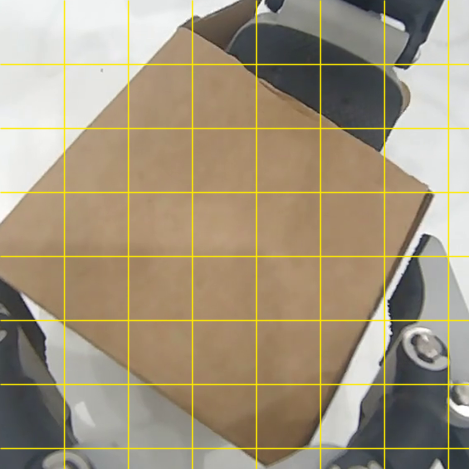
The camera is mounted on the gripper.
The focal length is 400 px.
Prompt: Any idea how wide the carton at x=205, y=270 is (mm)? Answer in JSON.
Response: {"result_mm": 83}

